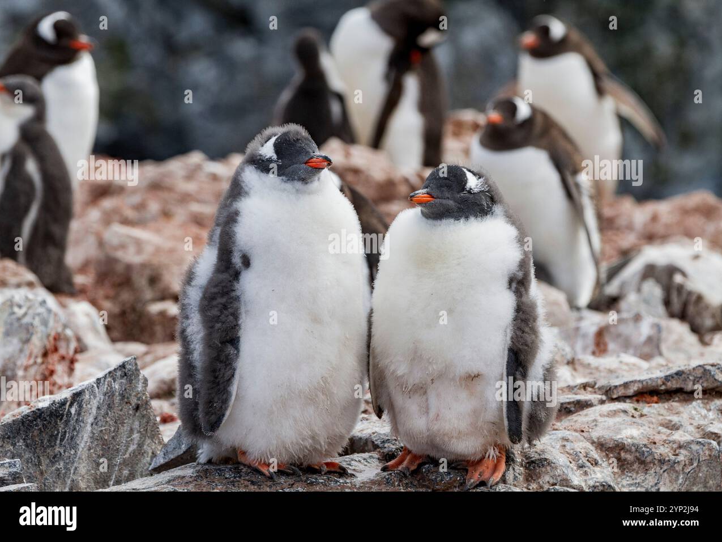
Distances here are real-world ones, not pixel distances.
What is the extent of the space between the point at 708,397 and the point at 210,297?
213 centimetres

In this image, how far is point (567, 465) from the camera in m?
3.34

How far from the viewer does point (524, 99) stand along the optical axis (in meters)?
9.31

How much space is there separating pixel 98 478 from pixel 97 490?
0.15 metres

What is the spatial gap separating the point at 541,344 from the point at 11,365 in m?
2.48

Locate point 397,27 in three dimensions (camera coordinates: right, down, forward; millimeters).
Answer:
(380, -2509, 10141)

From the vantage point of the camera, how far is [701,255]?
692 cm

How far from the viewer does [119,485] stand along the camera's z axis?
11.3ft

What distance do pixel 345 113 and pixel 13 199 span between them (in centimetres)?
353

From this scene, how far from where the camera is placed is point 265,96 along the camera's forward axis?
14.6 meters

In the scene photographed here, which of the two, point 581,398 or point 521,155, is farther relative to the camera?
point 521,155

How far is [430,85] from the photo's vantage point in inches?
402

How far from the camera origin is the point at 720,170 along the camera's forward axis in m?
15.3

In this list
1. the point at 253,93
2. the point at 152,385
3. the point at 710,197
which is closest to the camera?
the point at 152,385

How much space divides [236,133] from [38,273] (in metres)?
7.74

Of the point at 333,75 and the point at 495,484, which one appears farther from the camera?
the point at 333,75

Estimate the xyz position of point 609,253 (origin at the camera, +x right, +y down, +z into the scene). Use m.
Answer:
(2.16, -0.15, 8.54)

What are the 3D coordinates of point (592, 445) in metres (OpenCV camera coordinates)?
(0.84, 0.63, 3.57)

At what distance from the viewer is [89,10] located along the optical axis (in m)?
14.1

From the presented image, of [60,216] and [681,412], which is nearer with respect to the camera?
[681,412]

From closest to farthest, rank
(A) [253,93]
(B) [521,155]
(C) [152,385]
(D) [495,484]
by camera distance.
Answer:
(D) [495,484], (C) [152,385], (B) [521,155], (A) [253,93]

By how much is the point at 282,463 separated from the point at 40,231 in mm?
4568

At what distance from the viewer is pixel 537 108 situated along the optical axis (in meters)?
7.21
